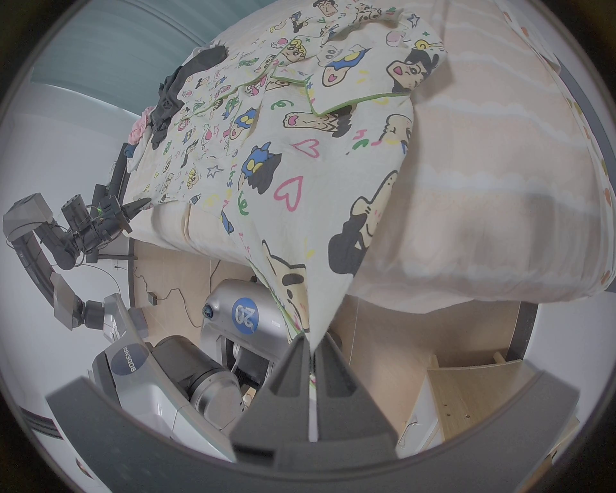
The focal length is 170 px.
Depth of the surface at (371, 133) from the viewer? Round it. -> Maybe 4in.
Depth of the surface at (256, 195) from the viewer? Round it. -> Maybe 4in.
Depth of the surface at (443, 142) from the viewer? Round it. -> Maybe 4in.
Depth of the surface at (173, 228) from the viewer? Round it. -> Maybe 11in.
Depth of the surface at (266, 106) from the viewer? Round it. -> Maybe 5in.
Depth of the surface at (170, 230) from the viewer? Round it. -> Maybe 11in.
